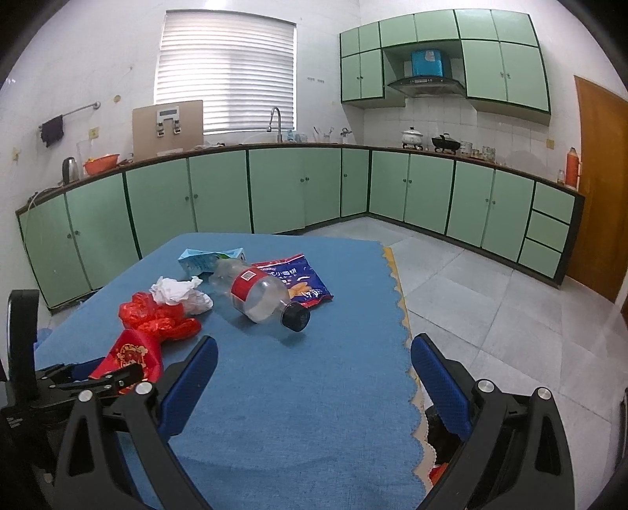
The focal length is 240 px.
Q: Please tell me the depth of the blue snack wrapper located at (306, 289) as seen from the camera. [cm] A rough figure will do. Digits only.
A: 34
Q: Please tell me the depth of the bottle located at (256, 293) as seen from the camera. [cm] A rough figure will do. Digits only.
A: 26
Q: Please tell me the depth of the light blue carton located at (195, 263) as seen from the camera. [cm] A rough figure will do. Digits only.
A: 37
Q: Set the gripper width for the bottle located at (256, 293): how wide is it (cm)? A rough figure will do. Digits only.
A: 5
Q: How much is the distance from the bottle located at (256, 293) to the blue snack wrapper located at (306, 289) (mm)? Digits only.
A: 95
